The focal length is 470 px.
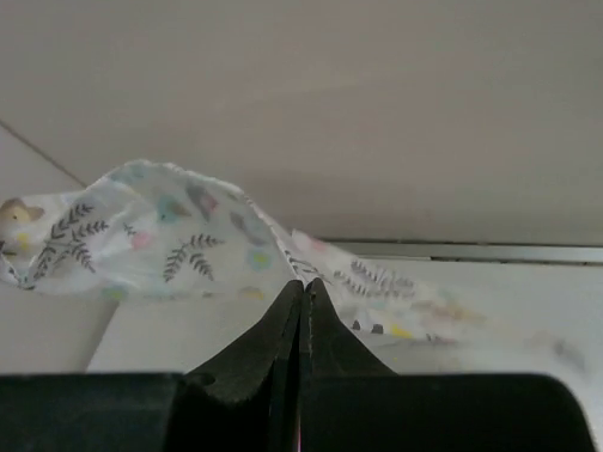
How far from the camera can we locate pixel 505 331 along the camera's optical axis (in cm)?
58.1

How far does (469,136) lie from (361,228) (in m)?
0.273

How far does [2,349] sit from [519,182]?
31.94 inches

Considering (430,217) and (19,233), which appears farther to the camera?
(430,217)

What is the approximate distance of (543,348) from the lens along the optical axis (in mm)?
550

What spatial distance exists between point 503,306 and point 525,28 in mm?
356

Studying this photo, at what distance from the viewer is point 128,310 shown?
35.78 inches

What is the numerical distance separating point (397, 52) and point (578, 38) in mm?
152

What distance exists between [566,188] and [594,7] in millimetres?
229

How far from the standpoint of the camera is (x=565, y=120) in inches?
17.59

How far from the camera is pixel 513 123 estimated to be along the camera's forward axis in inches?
18.54

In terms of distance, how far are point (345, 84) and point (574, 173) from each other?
27.0cm

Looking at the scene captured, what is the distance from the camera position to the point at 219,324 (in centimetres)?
79.0

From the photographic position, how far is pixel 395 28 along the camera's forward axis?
0.418 meters

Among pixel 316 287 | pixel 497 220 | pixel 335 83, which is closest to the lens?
pixel 316 287

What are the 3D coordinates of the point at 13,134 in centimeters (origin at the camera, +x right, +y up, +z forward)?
(-46.5, 14.8, 78.0)

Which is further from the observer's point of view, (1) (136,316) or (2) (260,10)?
(1) (136,316)

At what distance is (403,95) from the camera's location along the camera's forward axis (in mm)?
482

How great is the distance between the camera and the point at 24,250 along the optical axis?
14.41 inches

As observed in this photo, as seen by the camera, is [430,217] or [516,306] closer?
[516,306]

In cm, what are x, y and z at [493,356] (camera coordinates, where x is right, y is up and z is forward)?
(23.7, -16.2, 57.1)

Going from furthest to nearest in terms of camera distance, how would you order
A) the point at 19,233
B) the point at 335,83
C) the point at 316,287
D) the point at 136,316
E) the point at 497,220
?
the point at 136,316 > the point at 497,220 > the point at 335,83 > the point at 19,233 > the point at 316,287

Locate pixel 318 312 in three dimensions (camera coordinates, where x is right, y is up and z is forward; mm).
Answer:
(4, -20, 111)
